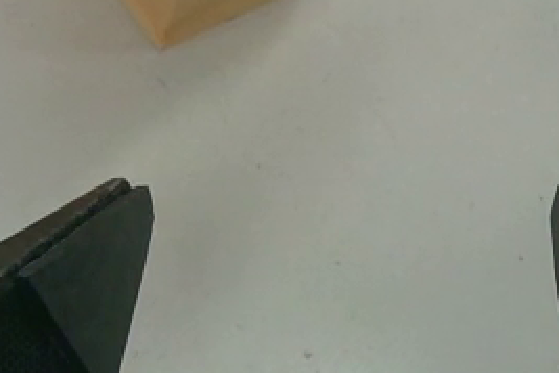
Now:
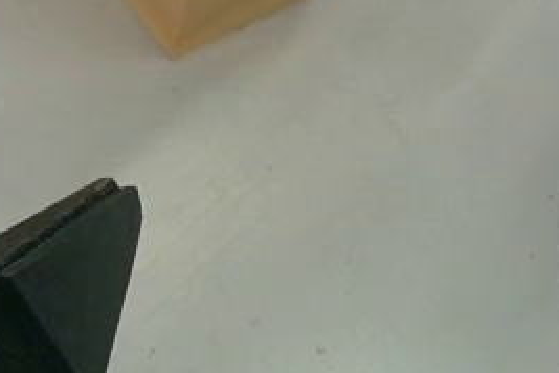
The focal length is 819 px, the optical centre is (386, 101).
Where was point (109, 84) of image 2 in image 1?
[95, 76]
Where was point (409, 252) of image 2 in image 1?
[398, 254]
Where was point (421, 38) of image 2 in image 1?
[415, 33]
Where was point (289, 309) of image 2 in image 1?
[276, 312]
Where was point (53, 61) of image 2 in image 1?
[36, 50]
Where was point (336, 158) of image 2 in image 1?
[326, 156]
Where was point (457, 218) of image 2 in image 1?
[447, 220]
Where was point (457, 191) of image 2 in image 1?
[448, 192]
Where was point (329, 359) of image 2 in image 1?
[316, 364]
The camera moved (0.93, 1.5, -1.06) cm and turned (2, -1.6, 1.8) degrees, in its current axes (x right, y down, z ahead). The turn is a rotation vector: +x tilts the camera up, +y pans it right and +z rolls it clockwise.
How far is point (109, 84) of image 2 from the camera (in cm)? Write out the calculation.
In image 1: (95, 76)
Lens distortion: small
Corrected for the turn = (95, 76) rotated by (-2, 1.6, -1.8) degrees = (120, 113)
Disparity in y = 113 − 84 = 29 px
Pixels from centre = 113 − 101 = 12 px
Depth = (focal length × move down − pixels from centre × move ahead) ÷ disparity = (819 × 1.5 − 12 × (-1.06)) ÷ 29 = (1228.5 − (-12.72)) ÷ 29 = 1241.22 ÷ 29 = 42.8 cm
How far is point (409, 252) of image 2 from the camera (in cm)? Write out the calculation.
In image 1: (398, 254)
Lens distortion: small
Corrected for the turn = (398, 254) rotated by (-2, 1.6, -1.8) degrees = (426, 283)
Disparity in y = 283 − 252 = 31 px
Pixels from centre = 283 − 101 = 182 px
Depth = (focal length × move down − pixels from centre × move ahead) ÷ disparity = (819 × 1.5 − 182 × (-1.06)) ÷ 31 = (1228.5 − (-192.92)) ÷ 31 = 1421.42 ÷ 31 = 45.9 cm
